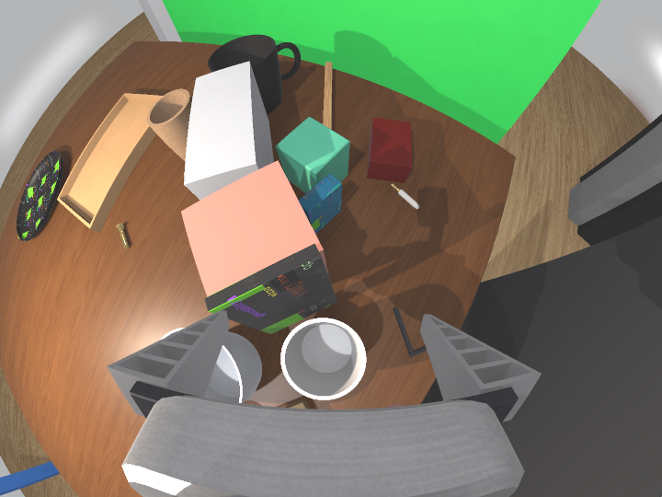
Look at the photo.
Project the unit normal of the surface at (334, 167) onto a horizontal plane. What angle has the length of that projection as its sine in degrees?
~90°.

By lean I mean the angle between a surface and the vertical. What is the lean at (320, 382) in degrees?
~4°.

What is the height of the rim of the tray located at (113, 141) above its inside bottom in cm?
~2 centimetres.

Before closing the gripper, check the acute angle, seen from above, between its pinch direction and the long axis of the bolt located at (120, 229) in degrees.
~52°.

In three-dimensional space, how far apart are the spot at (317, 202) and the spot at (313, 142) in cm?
~7 centimetres.

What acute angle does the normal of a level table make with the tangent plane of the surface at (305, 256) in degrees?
~80°.

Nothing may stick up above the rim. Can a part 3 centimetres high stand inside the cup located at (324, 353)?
Yes.

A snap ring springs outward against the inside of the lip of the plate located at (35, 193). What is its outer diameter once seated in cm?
~23 centimetres.

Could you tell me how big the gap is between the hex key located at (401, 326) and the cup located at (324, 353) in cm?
~5 centimetres.

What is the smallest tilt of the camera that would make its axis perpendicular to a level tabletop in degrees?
~15°.

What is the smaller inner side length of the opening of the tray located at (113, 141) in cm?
~17 centimetres.

